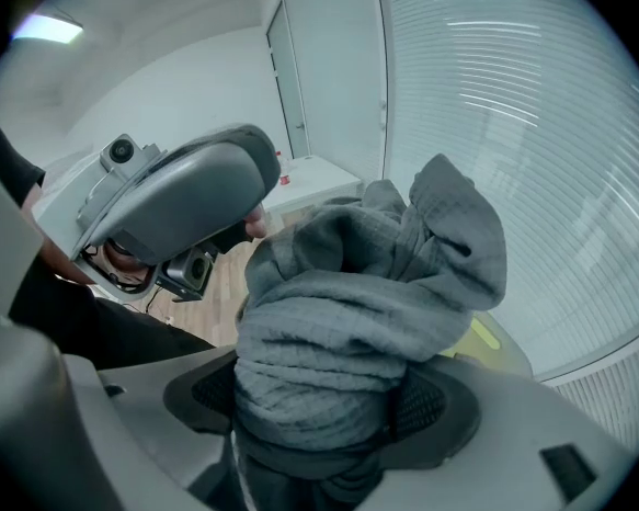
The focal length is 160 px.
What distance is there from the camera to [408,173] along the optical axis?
0.649 meters

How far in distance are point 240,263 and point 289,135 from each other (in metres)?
1.859

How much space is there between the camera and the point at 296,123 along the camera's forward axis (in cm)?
159.9

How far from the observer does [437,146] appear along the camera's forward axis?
46.2 centimetres

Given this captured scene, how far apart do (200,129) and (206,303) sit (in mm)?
2280

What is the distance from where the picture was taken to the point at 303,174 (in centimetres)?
112.7

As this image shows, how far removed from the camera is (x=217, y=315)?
1.278 metres

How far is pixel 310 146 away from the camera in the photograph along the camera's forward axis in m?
1.495

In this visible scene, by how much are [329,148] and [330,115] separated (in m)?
0.256

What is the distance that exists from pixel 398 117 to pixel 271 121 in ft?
7.101

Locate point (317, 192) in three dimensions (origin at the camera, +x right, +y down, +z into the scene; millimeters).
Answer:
(-11, -360, 919)

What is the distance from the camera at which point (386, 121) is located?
23.56 inches

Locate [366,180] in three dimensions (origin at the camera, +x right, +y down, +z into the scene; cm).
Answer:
(28.3, -45.0, 93.8)

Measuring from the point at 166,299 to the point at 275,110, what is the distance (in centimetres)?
279.4

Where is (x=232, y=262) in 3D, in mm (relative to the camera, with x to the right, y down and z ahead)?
(-930, 72, 1657)

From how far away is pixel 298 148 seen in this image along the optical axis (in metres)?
1.893

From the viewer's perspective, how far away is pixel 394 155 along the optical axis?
2.210 feet
